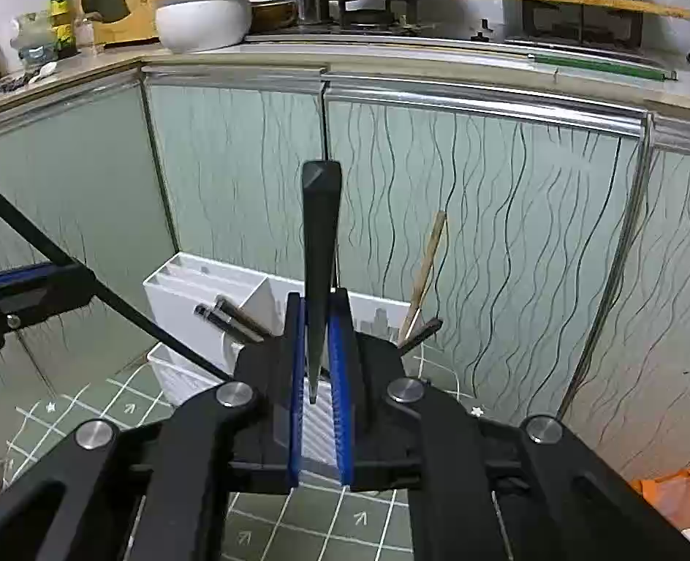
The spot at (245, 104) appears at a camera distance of 694 mm.
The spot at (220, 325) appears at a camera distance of 285 mm.
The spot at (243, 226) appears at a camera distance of 860 mm.
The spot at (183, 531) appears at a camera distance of 53 mm.
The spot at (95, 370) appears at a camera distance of 929 mm.
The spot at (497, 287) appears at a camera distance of 637 mm.
